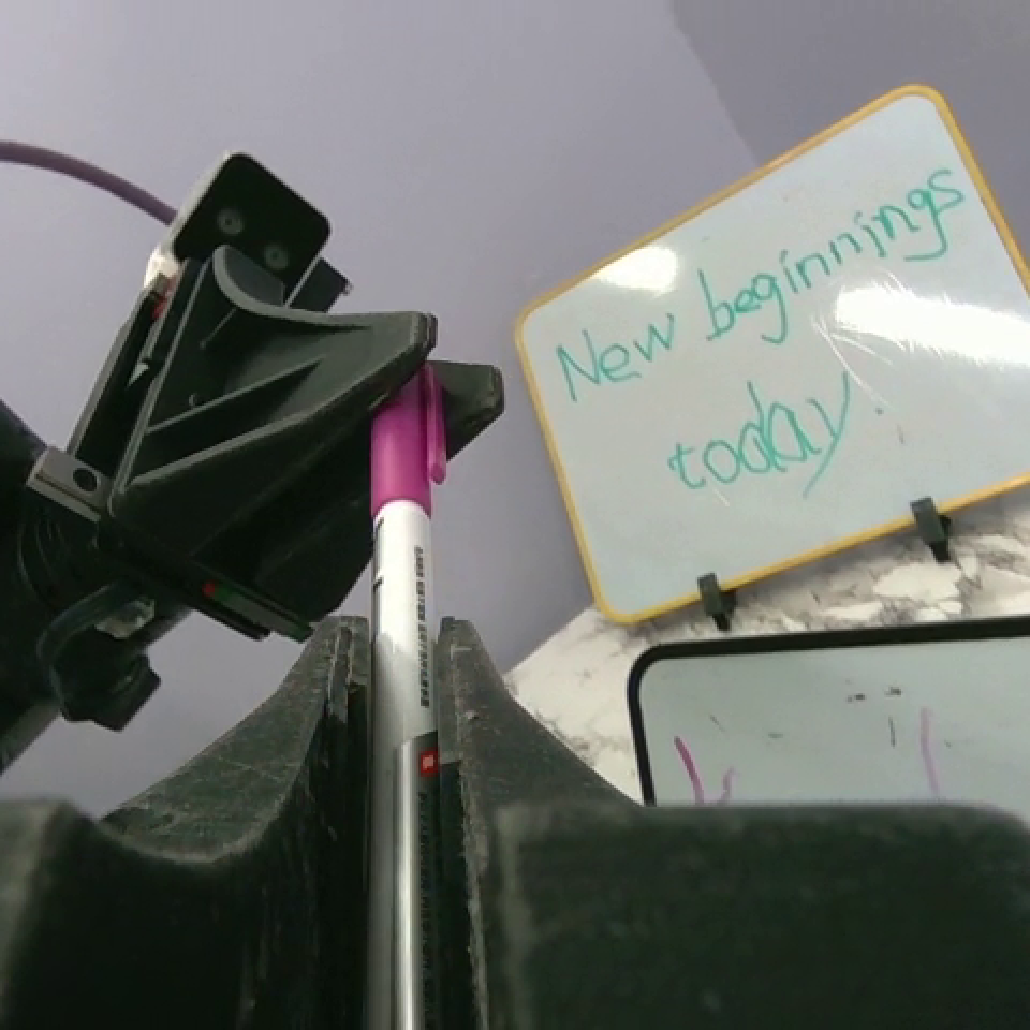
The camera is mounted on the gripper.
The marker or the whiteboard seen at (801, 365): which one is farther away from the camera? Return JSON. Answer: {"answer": "whiteboard"}
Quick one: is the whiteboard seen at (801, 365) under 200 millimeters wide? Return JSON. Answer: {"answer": false}
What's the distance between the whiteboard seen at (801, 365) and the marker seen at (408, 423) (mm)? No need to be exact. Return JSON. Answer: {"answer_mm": 540}
